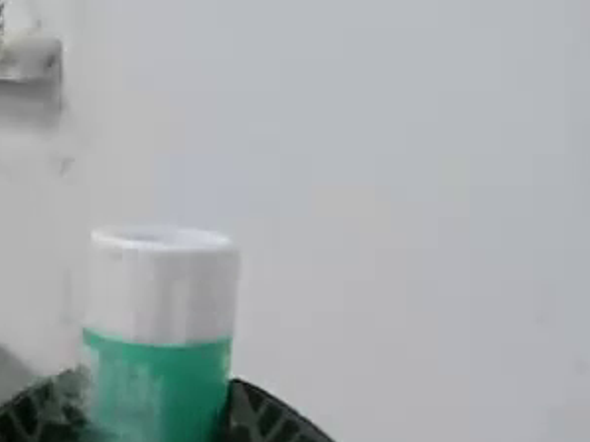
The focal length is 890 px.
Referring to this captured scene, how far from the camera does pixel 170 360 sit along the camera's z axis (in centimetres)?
11.9

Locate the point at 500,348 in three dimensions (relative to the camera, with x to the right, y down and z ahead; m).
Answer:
(0.100, 0.063, 0.451)

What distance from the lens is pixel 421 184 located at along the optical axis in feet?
1.512

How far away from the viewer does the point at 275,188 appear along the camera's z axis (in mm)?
513

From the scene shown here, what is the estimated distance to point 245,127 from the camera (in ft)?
1.702

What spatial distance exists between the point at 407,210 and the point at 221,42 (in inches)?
5.94

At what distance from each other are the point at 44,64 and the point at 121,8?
0.274ft

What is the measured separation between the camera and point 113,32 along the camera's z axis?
22.38 inches

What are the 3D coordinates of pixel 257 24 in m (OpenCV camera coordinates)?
(-0.021, -0.111, 0.505)

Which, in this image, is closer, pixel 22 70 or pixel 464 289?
pixel 464 289

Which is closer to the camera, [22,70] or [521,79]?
[521,79]

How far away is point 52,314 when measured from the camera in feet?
2.127

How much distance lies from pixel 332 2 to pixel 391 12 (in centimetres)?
3.5

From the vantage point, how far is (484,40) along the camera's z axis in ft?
1.418

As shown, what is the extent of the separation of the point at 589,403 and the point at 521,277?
0.065 metres

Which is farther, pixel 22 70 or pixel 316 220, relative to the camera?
pixel 22 70

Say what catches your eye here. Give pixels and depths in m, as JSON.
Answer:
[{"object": "white cap", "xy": [154, 336], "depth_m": 0.118}]

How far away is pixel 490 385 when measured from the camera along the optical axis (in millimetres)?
456
